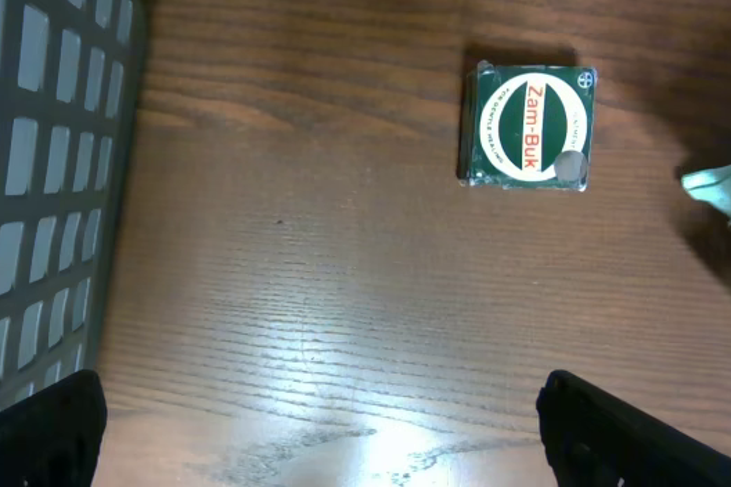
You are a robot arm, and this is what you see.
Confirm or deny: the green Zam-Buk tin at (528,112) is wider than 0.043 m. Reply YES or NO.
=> YES.
